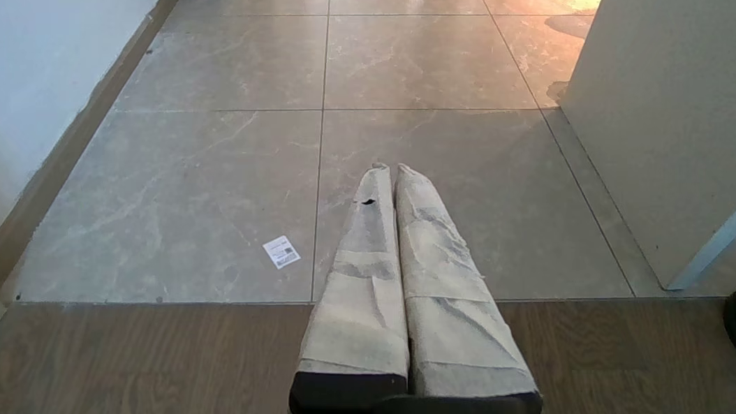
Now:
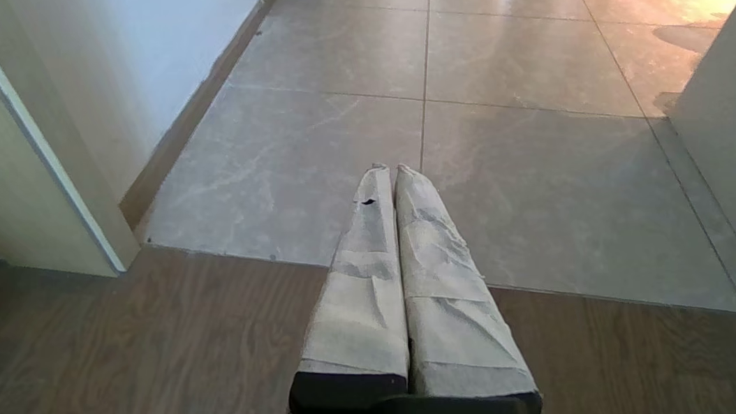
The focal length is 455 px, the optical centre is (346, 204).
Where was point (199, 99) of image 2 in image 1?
[76, 131]
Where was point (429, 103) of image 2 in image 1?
[328, 113]
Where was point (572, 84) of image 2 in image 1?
[470, 81]
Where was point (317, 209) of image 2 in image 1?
[208, 239]
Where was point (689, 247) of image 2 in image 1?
[582, 237]
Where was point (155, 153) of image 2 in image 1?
[21, 198]
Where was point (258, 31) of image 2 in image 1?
[148, 49]
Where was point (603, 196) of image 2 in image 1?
[501, 194]
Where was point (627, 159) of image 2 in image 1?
[523, 153]
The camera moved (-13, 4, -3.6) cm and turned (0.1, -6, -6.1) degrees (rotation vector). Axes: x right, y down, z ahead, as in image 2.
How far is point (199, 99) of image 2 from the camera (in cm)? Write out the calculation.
In image 1: (76, 131)
Lens distortion: small
Without the rotation = (76, 131) rotated by (-0.1, 6, 6.1) degrees = (145, 111)
Disparity in x = 145 - 199 = -54 px
Pixels from centre = 145 - 346 = -201 px
Depth = (focal length * move right - pixels from centre * move ahead) / disparity = (455 * (-13) - (-201) * (-3.6)) / (-54) = (-5915 - 723.6) / (-54) = -6638.6 / (-54) = 122.9 cm
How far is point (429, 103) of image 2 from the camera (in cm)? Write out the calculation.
In image 1: (328, 113)
Lens distortion: small
Without the rotation = (328, 113) rotated by (-0.1, 6, 6.1) degrees = (385, 115)
Disparity in x = 385 - 429 = -44 px
Pixels from centre = 385 - 346 = 39 px
Depth = (focal length * move right - pixels from centre * move ahead) / disparity = (455 * (-13) - 39 * (-3.6)) / (-44) = (-5915 - (-140.4)) / (-44) = -5774.6 / (-44) = 131.2 cm
